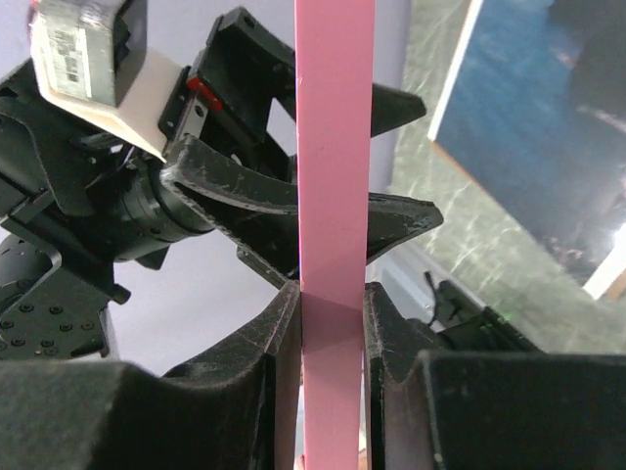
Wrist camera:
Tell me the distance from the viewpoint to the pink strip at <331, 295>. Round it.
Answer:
12 cm
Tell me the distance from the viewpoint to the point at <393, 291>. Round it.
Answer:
74 cm
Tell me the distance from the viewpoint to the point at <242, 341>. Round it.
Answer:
9 cm
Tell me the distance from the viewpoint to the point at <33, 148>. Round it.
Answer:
22 cm
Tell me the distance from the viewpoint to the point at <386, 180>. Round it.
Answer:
70 cm
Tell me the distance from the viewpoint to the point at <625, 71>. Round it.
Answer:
32 cm
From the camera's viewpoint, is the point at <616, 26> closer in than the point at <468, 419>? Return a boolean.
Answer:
False
